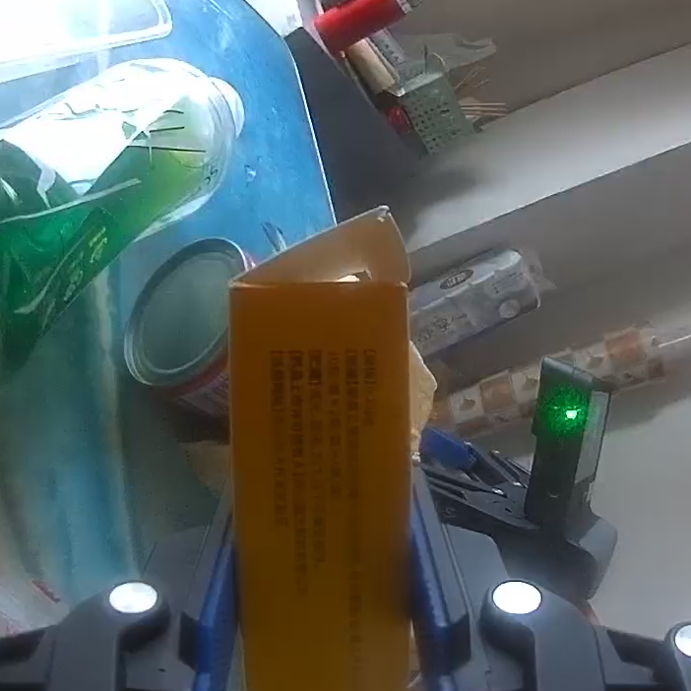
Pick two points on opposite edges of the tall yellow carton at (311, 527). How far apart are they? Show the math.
Physical size: about 2.8 cm
Edges: (234, 530), (409, 525)
Size in the image = sqrt((409 - 234)^2 + (530 - 525)^2) = 175 px
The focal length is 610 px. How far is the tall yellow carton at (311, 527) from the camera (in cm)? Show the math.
Depth = focal length * physical size / size in the image = 610 * 2.8 / 175 = 9.8 cm
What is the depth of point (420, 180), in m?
1.527
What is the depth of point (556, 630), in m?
0.069
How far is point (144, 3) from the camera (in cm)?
33.0
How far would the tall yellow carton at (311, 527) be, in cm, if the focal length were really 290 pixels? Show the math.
Depth = focal length * physical size / size in the image = 290 * 2.8 / 175 = 4.6 cm
